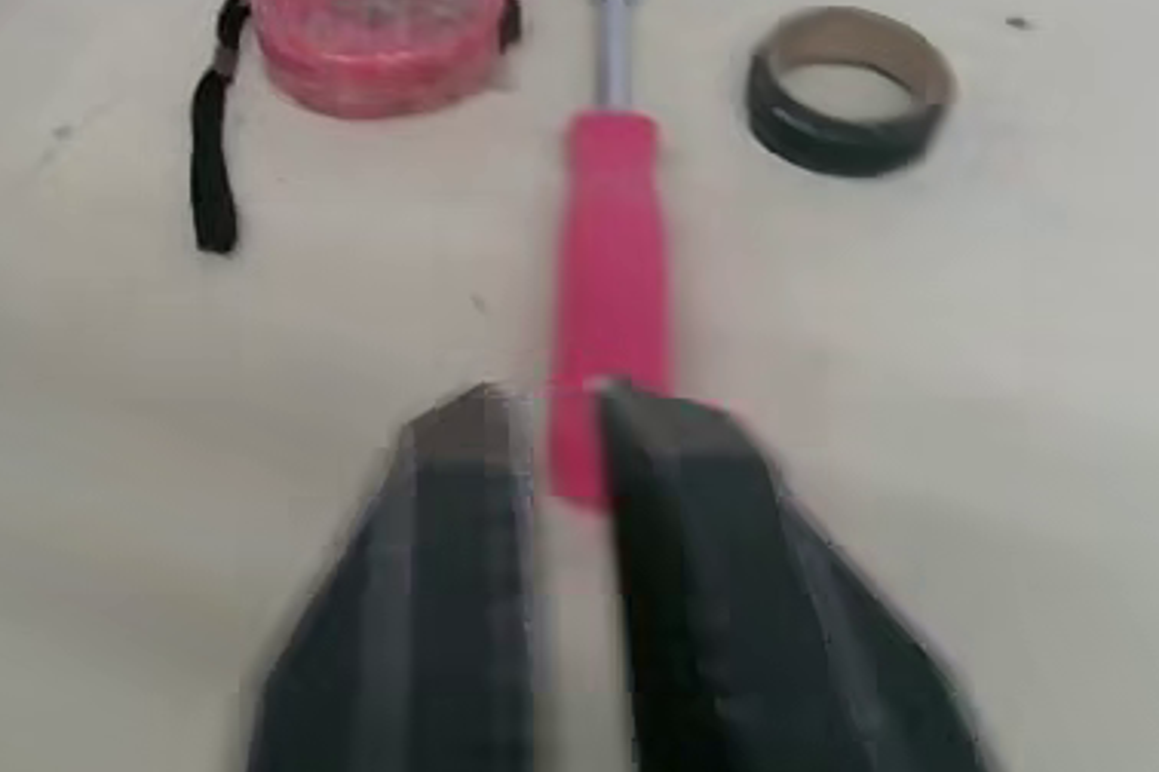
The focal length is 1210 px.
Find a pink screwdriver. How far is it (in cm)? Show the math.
Pixel: (608, 249)
Edge pixels: (569, 206), (660, 211)
Size in the image = √((660 − 569)² + (211 − 206)²) = 91 px
Real size ≈ 1.8 cm
Depth = focal length × real size / size in the image = 1210 × 1.8 / 91 = 23.9 cm
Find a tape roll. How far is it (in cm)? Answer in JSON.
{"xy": [820, 142], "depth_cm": 25.0}
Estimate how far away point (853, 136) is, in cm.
24.8
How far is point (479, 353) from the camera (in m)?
0.227
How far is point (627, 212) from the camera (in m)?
0.236
